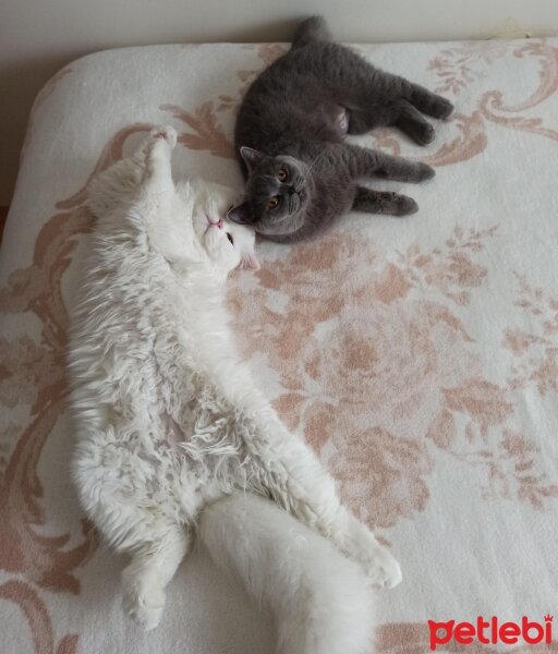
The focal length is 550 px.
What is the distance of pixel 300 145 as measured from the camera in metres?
1.30

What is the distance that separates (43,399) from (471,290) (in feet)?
2.90

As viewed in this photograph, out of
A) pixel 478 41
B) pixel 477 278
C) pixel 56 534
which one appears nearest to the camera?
pixel 56 534

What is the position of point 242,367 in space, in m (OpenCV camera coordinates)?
(-0.07, 0.08, 1.08)

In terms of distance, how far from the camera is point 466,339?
110 centimetres

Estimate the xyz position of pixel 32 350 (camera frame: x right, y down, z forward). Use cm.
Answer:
(-50, 5, 111)

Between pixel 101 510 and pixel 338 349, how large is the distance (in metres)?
0.53

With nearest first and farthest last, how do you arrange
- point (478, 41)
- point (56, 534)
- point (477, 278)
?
point (56, 534)
point (477, 278)
point (478, 41)

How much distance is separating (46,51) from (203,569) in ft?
4.54

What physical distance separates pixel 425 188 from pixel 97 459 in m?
0.90

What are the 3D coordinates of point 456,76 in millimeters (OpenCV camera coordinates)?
(436, -616, 1358)

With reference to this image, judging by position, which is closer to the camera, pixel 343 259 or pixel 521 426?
pixel 521 426

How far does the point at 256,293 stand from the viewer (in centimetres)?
118

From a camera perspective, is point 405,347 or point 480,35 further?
point 480,35

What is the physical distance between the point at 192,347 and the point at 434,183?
2.18 ft

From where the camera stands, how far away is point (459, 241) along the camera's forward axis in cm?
120

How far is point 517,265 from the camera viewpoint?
45.6 inches

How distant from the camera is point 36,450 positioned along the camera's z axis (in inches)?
40.2

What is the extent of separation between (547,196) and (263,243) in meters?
0.64

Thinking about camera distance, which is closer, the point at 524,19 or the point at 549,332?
the point at 549,332

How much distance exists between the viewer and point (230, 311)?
117 cm

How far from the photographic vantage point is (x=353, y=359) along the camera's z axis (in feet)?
3.62

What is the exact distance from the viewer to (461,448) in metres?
1.01
